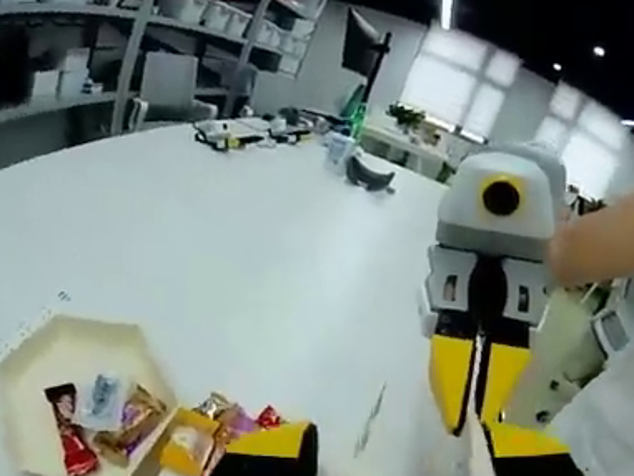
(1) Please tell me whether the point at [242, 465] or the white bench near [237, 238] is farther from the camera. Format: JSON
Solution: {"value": "white bench near [237, 238]"}
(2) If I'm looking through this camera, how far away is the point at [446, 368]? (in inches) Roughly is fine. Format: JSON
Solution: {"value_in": 6}
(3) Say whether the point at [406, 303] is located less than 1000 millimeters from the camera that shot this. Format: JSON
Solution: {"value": true}
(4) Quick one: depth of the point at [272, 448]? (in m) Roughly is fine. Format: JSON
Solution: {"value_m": 0.08}
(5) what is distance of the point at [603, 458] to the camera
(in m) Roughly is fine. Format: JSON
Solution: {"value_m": 0.13}
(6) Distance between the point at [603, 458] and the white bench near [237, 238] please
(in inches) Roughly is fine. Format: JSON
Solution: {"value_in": 25}
